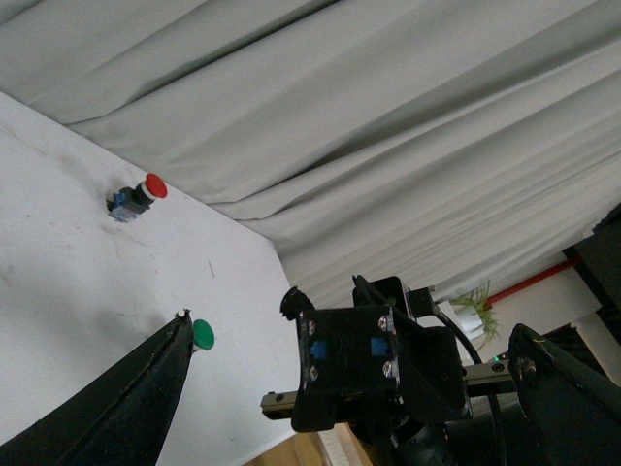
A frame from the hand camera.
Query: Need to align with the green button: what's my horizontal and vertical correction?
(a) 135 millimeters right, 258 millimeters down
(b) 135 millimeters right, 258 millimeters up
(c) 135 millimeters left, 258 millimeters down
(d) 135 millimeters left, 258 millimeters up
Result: (c) 135 millimeters left, 258 millimeters down
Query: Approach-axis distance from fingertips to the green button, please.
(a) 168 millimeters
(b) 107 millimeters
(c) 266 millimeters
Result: (c) 266 millimeters
